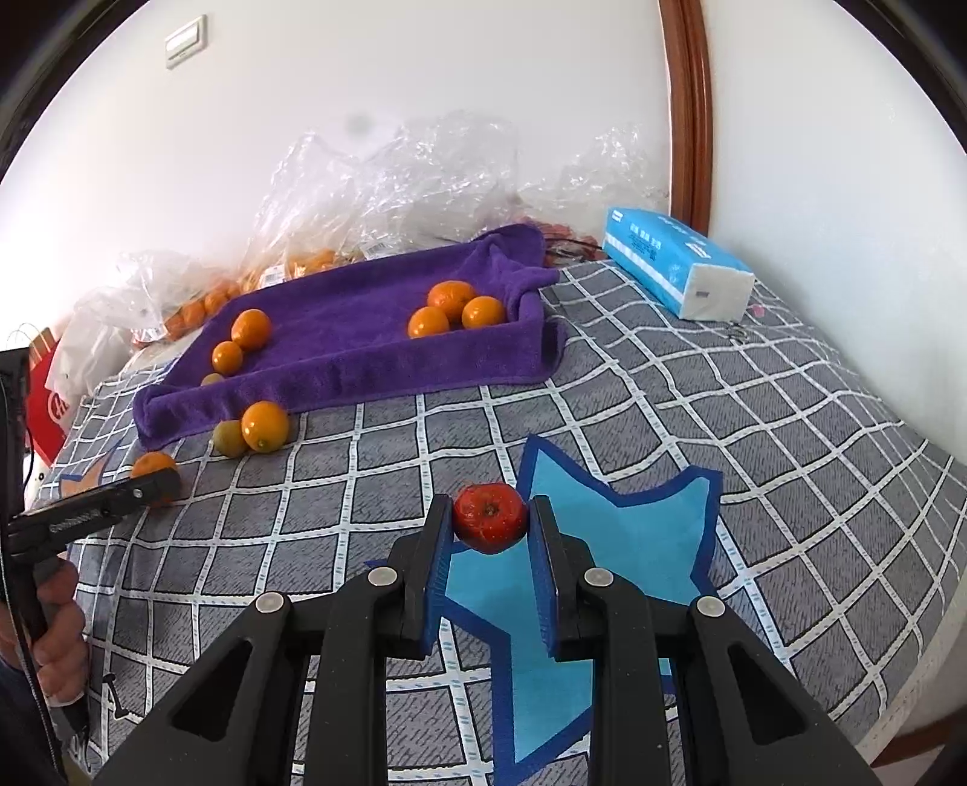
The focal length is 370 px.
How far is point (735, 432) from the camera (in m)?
0.181
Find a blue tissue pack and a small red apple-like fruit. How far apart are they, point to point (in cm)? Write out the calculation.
Blue tissue pack: pixel (696, 279), depth ≈ 25.3 cm
Small red apple-like fruit: pixel (488, 511), depth ≈ 11.1 cm
Offset across the image ≈ 21.5 cm
Depth offset = 25.3 − 11.1 = 14.2 cm
Distance = √(offset across the image² + depth offset²) = √(21.5² + 14.2²) = 25.8 cm
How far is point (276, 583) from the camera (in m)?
0.138
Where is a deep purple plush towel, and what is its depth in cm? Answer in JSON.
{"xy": [357, 350], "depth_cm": 22.3}
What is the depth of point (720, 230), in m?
0.464
